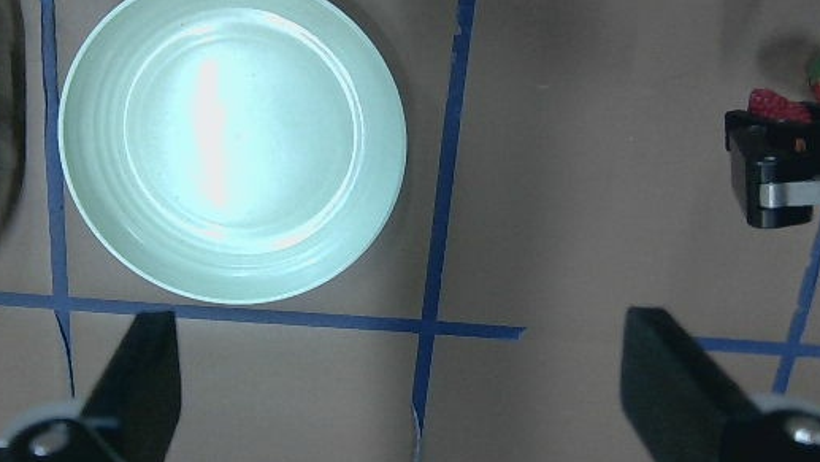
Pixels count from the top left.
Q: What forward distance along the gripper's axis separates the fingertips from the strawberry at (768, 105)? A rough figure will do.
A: About 220 mm, forward only.
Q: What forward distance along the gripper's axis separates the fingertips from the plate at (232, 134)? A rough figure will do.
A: About 279 mm, forward only.
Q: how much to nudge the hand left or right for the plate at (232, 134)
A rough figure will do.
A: Around 84 mm left.
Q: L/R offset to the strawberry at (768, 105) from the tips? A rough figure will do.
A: From here, 193 mm right.
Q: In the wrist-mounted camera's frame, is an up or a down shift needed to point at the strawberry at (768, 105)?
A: Up, in the camera frame.
